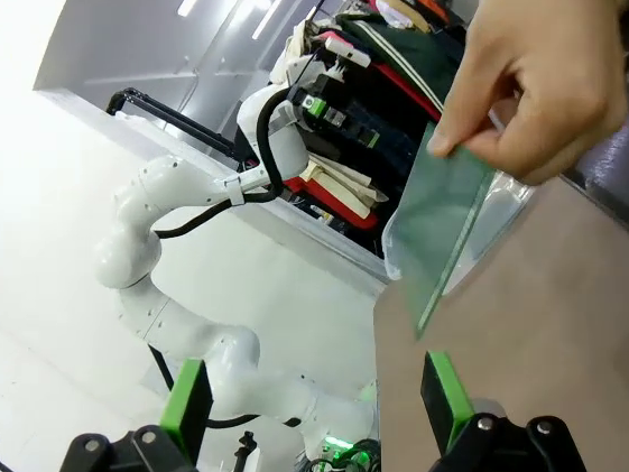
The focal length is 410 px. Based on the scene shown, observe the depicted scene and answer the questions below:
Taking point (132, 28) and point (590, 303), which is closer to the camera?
point (590, 303)

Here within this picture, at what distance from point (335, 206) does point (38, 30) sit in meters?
1.833

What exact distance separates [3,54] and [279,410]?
89.84 inches

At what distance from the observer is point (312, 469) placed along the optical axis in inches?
33.22

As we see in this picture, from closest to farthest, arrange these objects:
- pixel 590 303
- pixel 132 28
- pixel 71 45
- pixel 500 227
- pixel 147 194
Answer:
pixel 590 303, pixel 500 227, pixel 147 194, pixel 71 45, pixel 132 28

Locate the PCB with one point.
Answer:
(449, 227)

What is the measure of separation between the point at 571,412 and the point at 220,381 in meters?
0.652

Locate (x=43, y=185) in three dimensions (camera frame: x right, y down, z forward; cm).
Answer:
(-149.5, -29.0, 187.8)

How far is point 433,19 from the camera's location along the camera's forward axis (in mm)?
2977

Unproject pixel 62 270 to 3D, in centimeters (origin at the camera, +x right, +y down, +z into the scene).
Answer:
(-150.0, 19.7, 208.3)

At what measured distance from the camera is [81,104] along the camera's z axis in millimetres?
1865

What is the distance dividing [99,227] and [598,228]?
213.5cm

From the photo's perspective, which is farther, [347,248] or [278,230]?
[347,248]

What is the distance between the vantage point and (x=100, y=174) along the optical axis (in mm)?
1822

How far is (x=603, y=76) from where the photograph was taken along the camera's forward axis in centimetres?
13.8

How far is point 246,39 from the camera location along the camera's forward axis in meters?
4.781

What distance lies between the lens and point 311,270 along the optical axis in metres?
1.879

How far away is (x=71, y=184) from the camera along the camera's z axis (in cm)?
186.0
